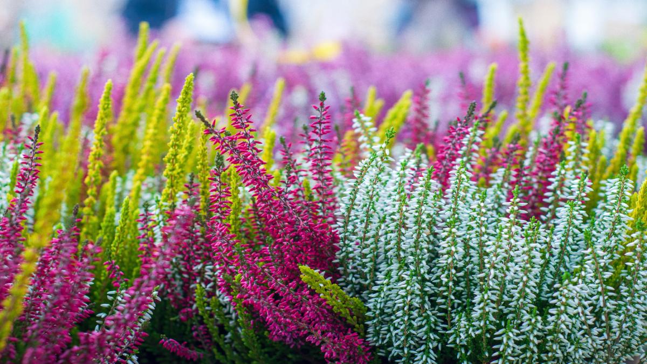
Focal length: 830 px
gripper aperture needed for the pink heather flower seen at (x=280, y=244)? Roughly is fine. Write numbers in words.
six centimetres
narrower than 2 centimetres, the yellow foliage tip seen at (x=96, y=161)?
yes
i need the depth for the yellow foliage tip seen at (x=96, y=161)
Roughly is fine. Write numbers in words.
fifty centimetres
Any idea how far the yellow foliage tip seen at (x=96, y=161) is from the pink heather flower seen at (x=280, y=244)? Roughly is fine. Write numbers in words.
thirteen centimetres
